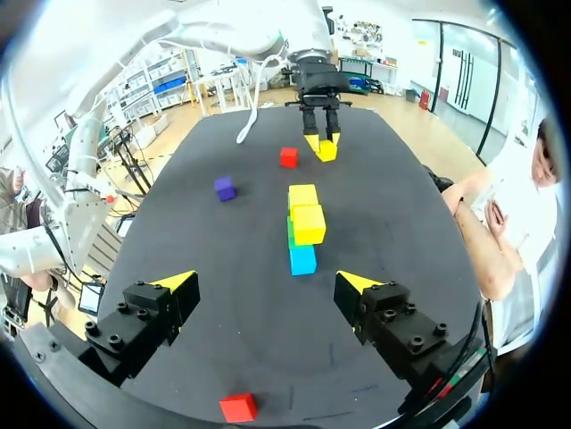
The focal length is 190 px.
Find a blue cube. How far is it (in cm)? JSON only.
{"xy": [302, 255], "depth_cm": 22.2}
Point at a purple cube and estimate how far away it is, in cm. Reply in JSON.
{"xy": [225, 189], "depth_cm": 32.3}
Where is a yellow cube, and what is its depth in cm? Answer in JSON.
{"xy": [310, 219], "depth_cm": 18.5}
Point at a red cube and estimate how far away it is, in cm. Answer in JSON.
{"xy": [288, 155], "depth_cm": 36.6}
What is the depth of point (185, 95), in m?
3.49
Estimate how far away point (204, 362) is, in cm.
16.2
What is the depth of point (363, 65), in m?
3.00
